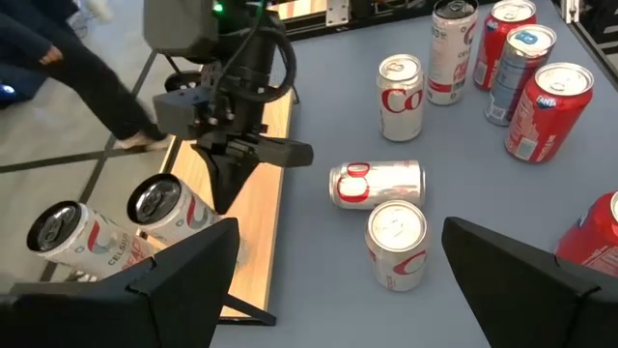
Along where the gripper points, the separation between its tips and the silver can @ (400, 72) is 35.8 cm.
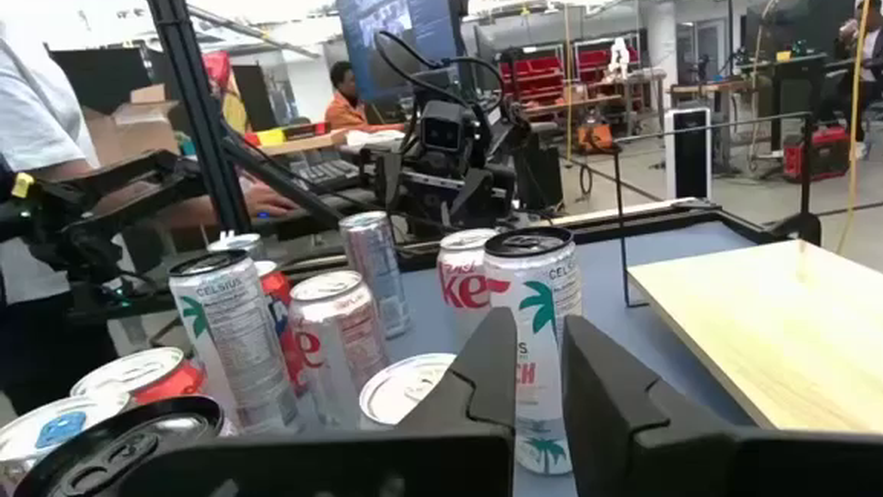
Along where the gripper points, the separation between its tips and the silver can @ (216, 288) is 20.2 cm.
